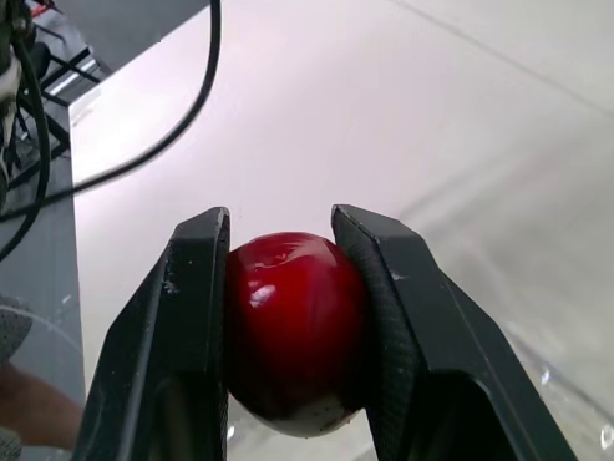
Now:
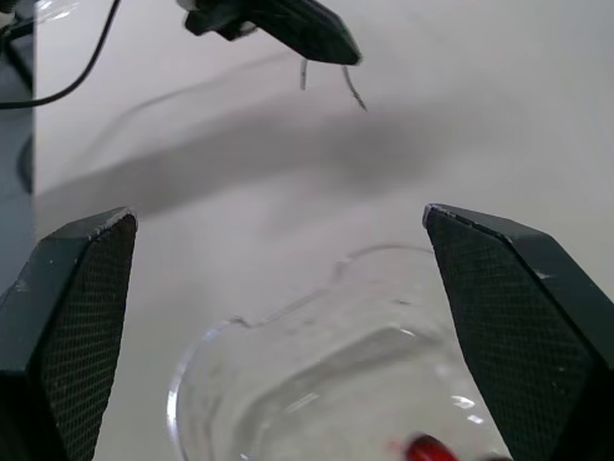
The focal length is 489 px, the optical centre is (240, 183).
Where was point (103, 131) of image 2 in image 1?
[142, 213]
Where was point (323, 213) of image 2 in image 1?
hidden
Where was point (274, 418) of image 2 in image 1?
out of view
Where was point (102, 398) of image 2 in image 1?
on the gripper
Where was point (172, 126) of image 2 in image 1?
[203, 194]
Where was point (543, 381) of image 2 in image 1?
on the gripper
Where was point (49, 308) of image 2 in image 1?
on the gripper
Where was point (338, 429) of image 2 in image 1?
out of view
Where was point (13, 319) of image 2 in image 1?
on the gripper
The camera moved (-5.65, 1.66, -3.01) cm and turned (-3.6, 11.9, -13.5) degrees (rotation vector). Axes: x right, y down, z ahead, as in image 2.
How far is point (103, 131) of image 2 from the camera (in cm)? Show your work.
In image 1: (142, 213)
Lens distortion: small
Corrected for the turn = (142, 213) rotated by (3.6, -11.9, 13.5) degrees = (30, 146)
Disparity in x = 30 − 103 = -73 px
Pixels from centre = 30 − 240 = -210 px
Depth = (focal length × move right − pixels from centre × move ahead) ÷ disparity = (489 × (-5.65) − (-210) × (-3.01)) ÷ (-73) = (-2762.85 − 632.1) ÷ (-73) = -3394.95 ÷ (-73) = 46.5 cm
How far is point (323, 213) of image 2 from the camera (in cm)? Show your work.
In image 1: hidden, so can't triangulate
Depth ≈ 34.7 cm
